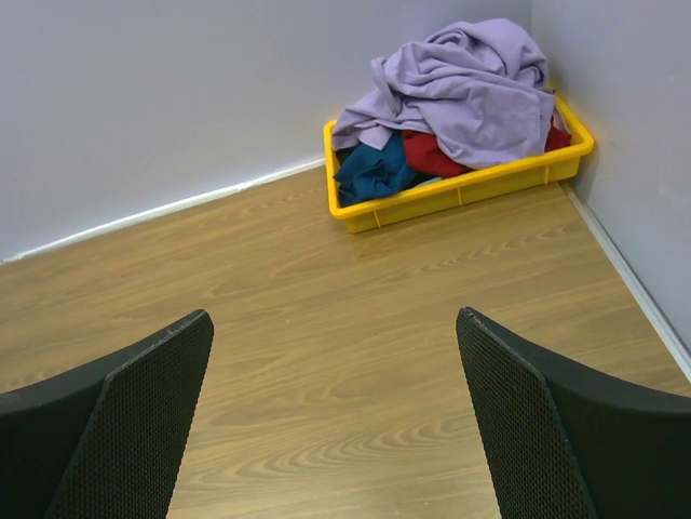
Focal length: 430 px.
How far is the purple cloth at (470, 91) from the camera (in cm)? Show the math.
Actual span: about 23.9 cm
Endpoints: (373, 77), (554, 103)
Span in pixels = sqrt((554 - 373)^2 + (103 - 77)^2) = 183 px
Depth = focal length * actual span / span in pixels = 430 * 23.9 / 183 = 56.2 cm
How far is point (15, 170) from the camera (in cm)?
78.5
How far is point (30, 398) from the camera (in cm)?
7.6
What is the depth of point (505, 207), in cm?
61.1
